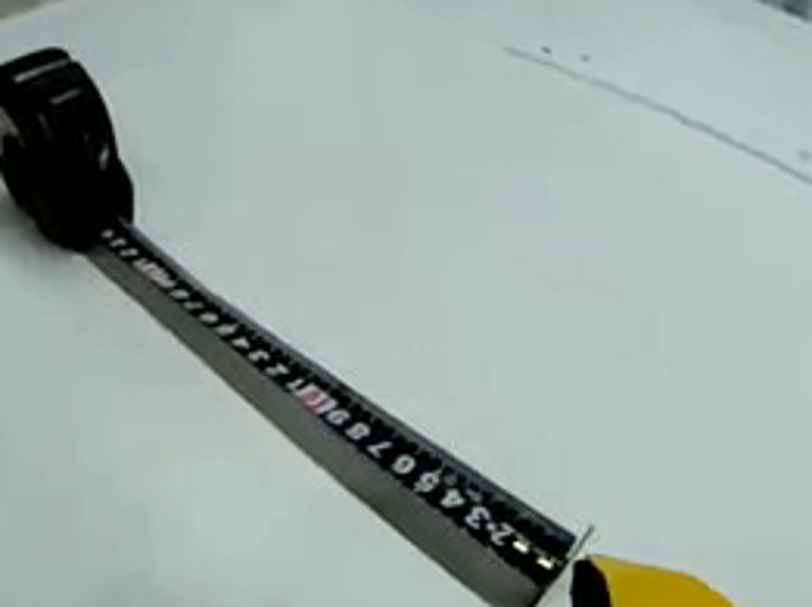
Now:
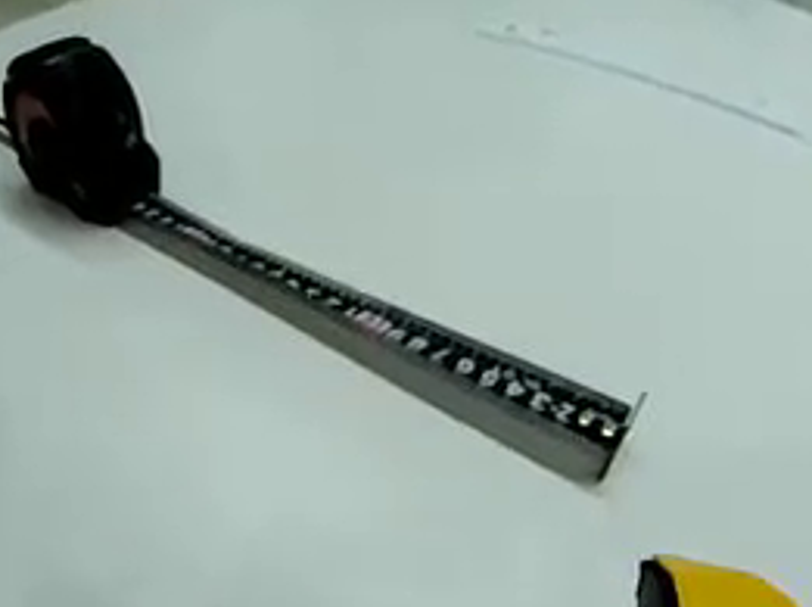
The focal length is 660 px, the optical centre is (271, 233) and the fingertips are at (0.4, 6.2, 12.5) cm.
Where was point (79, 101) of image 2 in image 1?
[49, 119]
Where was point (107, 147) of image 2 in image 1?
[76, 169]
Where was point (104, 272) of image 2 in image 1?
[61, 301]
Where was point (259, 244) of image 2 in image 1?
[218, 291]
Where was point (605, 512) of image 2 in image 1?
out of view
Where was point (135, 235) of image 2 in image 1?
[98, 264]
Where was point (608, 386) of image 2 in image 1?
[554, 511]
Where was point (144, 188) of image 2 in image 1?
[115, 213]
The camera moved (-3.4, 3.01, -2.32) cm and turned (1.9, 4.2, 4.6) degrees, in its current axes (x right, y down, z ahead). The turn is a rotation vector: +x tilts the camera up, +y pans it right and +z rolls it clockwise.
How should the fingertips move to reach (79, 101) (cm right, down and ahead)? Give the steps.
Match in image 1: (49, 119)
Lens distortion: small
Without the rotation = (49, 119) rotated by (-1.9, -4.2, -4.6) degrees = (-13, 159)
Parallax in x = -13 − 79 = -92 px
Pixels from centre = -13 − 271 = -284 px
Depth = (focal length × move right − pixels from centre × move ahead) ÷ parallax = (660 × (-3.4) − (-284) × (-2.32)) ÷ (-92) = (-2244 − 658.88) ÷ (-92) = -2902.88 ÷ (-92) = 31.6 cm
Right of the camera ≈ -9.6 cm
Down from the camera ≈ -6.6 cm
From the fingertips = (right, down, depth) − fingertips = (-9.6, -6.6, 31.6) − (0.4, 6.2, 12.5) = (-10.0, -12.8, 19.1) cm
Between the fingers? no
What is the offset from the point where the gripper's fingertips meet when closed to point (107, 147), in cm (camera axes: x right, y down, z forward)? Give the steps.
Match in image 1: (76, 169)
Lens distortion: small
Without the rotation = (76, 169) rotated by (-1.9, -4.2, -4.6) degrees = (19, 208)
Parallax in x = 19 − 107 = -88 px
Pixels from centre = 19 − 271 = -252 px
Depth = (focal length × move right − pixels from centre × move ahead) ÷ parallax = (660 × (-3.4) − (-252) × (-2.32)) ÷ (-88) = (-2244 − 584.64) ÷ (-88) = -2828.64 ÷ (-88) = 32.1 cm
Right of the camera ≈ -8.2 cm
Down from the camera ≈ -4.3 cm
From the fingertips = (right, down, depth) − fingertips = (-8.2, -4.3, 32.1) − (0.4, 6.2, 12.5) = (-8.6, -10.5, 19.6) cm
Between the fingers? no
